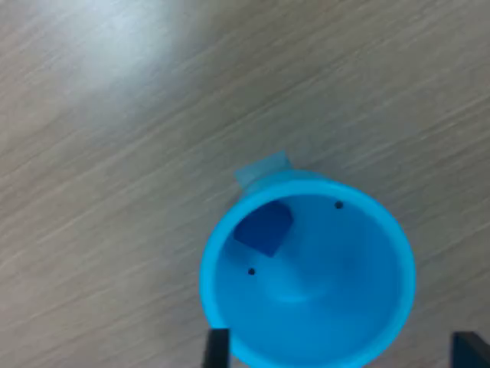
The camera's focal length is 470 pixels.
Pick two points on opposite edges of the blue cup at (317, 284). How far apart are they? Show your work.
Real size ≈ 9.8 cm
Edges: (212, 233), (401, 326)
Size in pixels = √((401 − 212)² + (326 − 233)²) = 211 px
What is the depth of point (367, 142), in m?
0.278
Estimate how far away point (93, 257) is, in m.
0.297
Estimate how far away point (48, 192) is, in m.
0.288
